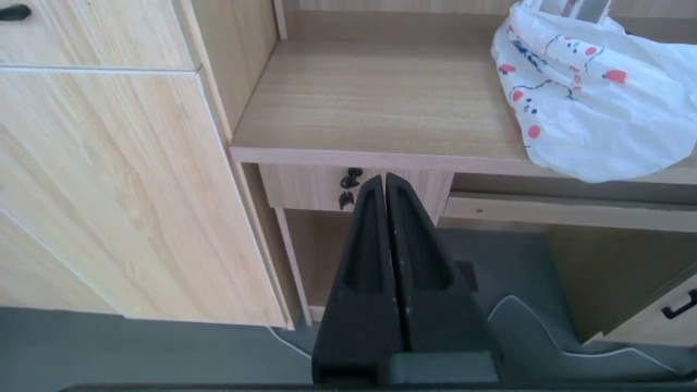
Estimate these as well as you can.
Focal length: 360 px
(1) Work out how far the point at (x=462, y=259) is from the camera's viewpoint. [cm]
Solution: 101.6 centimeters.
(2) What is the distance between the point at (x=524, y=22) and the point at (x=498, y=293), measured point to point, in cm?
Solution: 69.0 centimeters.
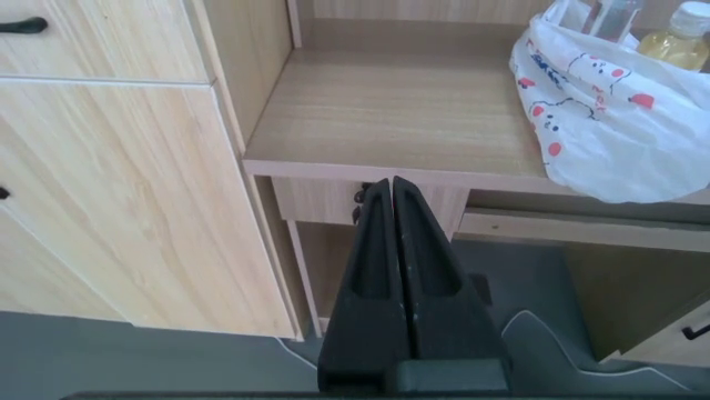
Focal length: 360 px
(3) Work out how far the point at (x=217, y=76) is from the camera's viewpoint. [cm]
Solution: 39.2 centimeters.
(4) What is the distance between the point at (x=185, y=85) and the point at (x=110, y=325), measured point to point, in cm?
Solution: 78.3 centimeters.
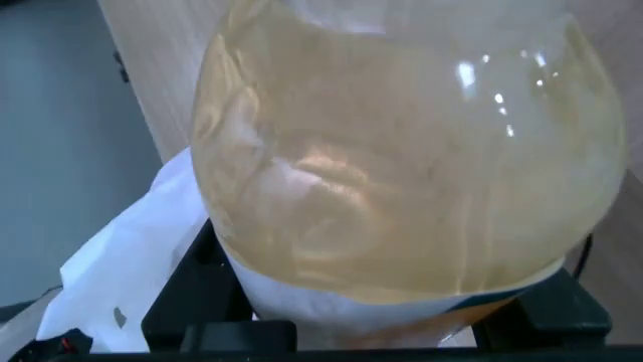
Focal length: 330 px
(5) Work out how far the point at (x=600, y=15) is from the camera's viewpoint. [cm]
Solution: 23.8 centimeters.
(6) What is the distance between the point at (x=198, y=53) and the point at (x=138, y=74), measured point to point, in cm?
Solution: 6.5 centimeters.
